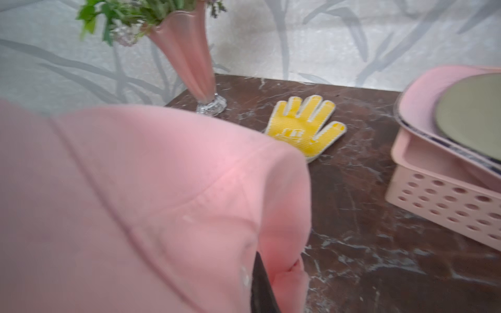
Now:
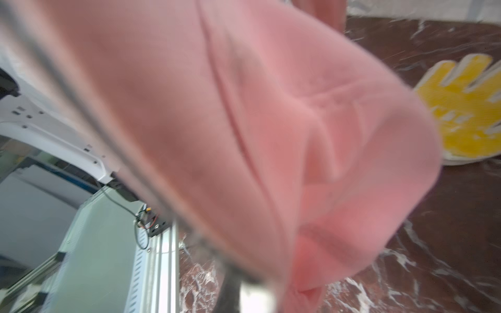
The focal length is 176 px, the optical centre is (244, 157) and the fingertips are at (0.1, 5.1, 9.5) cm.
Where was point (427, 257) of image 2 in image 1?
[315, 236]
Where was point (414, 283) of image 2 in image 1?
[315, 263]
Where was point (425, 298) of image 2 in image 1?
[325, 271]
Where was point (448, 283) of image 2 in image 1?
[332, 249]
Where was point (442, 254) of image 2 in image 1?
[321, 229]
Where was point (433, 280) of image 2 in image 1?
[324, 252]
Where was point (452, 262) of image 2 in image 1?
[328, 232]
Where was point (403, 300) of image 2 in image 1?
[314, 282]
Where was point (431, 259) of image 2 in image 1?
[318, 236]
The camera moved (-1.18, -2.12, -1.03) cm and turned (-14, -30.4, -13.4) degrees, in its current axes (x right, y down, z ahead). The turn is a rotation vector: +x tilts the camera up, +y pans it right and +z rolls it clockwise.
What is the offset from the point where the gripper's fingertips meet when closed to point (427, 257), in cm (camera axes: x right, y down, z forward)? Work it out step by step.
Same point in image 1: (315, 236)
Lens distortion: small, but non-square pixels can throw off triangulation
Depth by eye ~ 19.6 cm
Right of the camera ~ 20.5 cm
Down from the camera ~ 10.3 cm
Offset = (right, down, depth) - fingertips = (20.5, 10.3, 19.6) - (0.1, 5.1, 9.5) = (20.4, 5.2, 10.1) cm
Between the fingers? no
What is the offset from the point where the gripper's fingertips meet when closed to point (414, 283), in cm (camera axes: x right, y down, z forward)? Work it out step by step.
Same point in image 1: (315, 263)
Lens distortion: small, but non-square pixels can throw off triangulation
Depth by eye ~ 19.0 cm
Right of the camera ~ 18.4 cm
Down from the camera ~ 12.6 cm
Offset = (right, down, depth) - fingertips = (18.4, 12.6, 19.0) - (0.1, 5.1, 9.5) = (18.3, 7.5, 9.5) cm
Between the fingers? no
